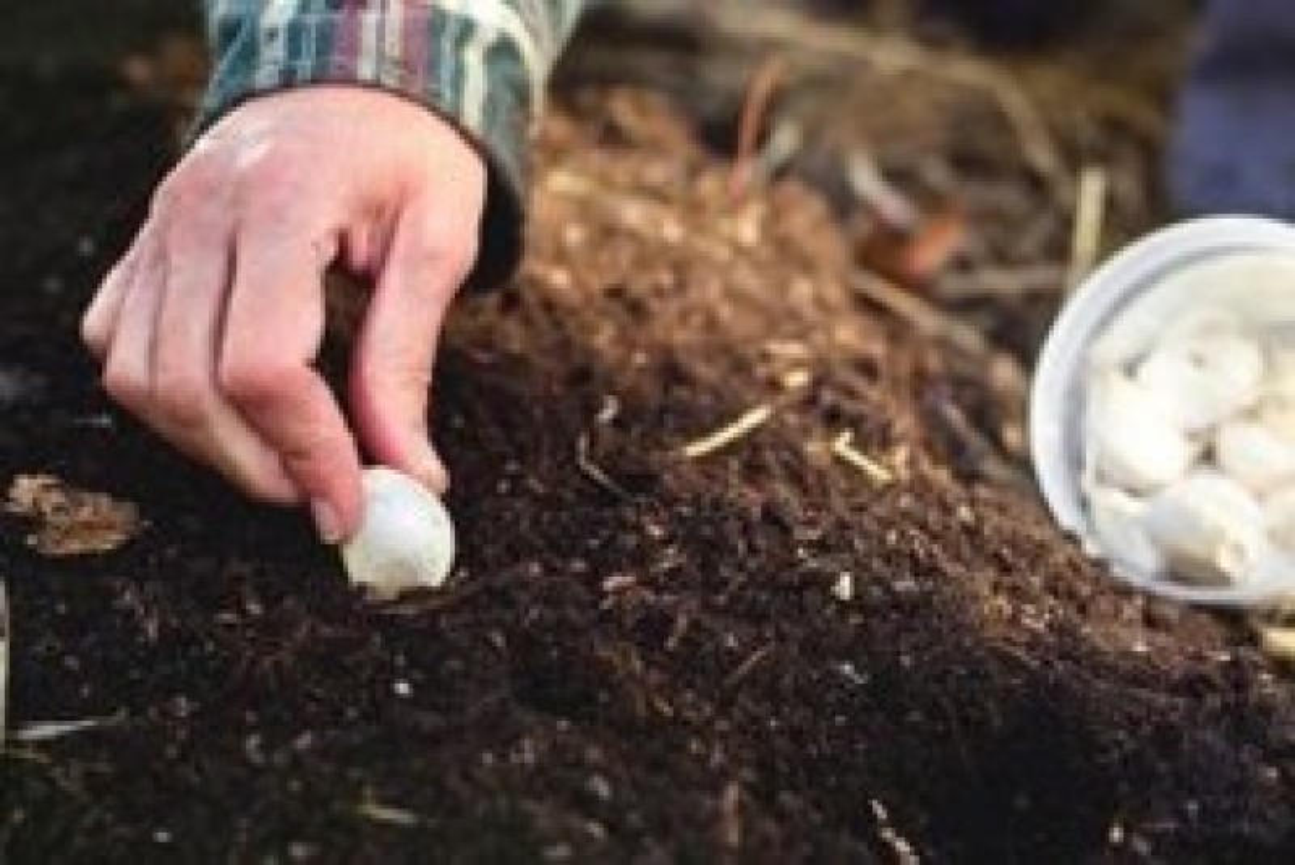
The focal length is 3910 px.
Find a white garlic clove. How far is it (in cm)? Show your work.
Location: (399, 538)
Opposite edges: (397, 596), (400, 473)
Size in the image = sqrt((400 - 397)^2 + (596 - 473)^2) = 123 px
Actual size: about 2.8 cm
Distance = focal length * actual size / size in the image = 3910 * 2.8 / 123 = 89.0 cm
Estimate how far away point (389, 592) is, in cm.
89.2
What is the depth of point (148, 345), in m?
0.882
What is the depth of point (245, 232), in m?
0.881
